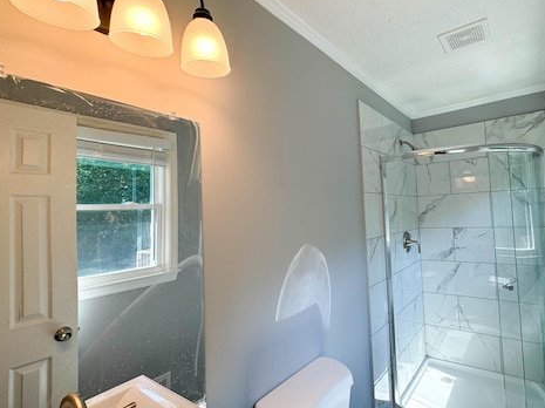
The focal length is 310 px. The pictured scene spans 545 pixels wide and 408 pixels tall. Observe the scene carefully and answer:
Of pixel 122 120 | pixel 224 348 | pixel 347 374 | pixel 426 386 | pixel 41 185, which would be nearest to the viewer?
pixel 41 185

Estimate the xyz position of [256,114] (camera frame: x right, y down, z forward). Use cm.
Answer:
(-6, -37, 129)

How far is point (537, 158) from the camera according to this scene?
219 cm

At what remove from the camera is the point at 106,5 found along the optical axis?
895 mm

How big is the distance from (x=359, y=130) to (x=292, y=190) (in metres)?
0.84

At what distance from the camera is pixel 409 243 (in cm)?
255

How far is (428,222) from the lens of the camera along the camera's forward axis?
2.75 meters

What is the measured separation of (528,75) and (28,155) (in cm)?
293

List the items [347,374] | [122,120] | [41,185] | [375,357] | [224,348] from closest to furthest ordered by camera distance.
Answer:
1. [41,185]
2. [122,120]
3. [224,348]
4. [347,374]
5. [375,357]

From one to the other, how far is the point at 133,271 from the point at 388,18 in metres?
1.60

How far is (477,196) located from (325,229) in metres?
1.70

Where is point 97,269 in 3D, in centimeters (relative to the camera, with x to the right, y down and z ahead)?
(-44, 17, 86)

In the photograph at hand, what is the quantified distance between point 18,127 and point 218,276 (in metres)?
0.66

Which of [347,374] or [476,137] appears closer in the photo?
[347,374]

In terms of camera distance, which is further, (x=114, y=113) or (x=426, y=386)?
(x=426, y=386)

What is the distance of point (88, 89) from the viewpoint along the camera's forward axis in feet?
2.84

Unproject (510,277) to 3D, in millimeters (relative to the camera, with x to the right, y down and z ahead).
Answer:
(1886, 581, 2237)

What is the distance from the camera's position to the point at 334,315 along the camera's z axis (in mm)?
1665

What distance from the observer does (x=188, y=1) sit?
1088 millimetres

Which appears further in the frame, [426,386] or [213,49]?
[426,386]

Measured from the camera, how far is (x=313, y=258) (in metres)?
1.53

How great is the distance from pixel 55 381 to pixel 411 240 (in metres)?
2.49

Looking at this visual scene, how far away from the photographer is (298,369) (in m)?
1.41
